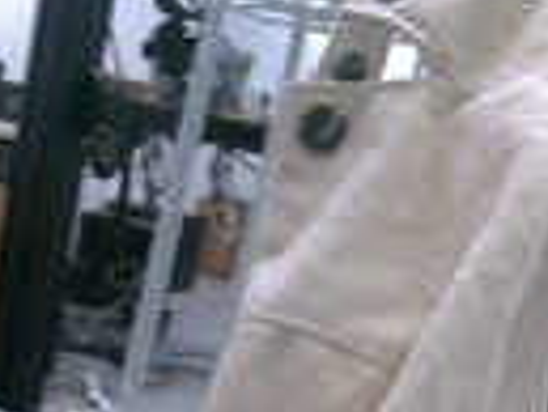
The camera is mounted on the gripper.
**Question:** How far does the spot at (418, 401) lie from the point of view of this shot? I need it in m.
**Answer:** 0.18

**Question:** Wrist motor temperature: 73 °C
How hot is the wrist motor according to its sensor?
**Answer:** 73 °C

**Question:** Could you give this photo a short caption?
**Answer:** Pale fabric in a cluttered workspace

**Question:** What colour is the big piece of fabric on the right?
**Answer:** Cream or beige

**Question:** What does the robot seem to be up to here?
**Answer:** It seems to be handling or inspecting a piece of cloth, though the exact task isn't clear.

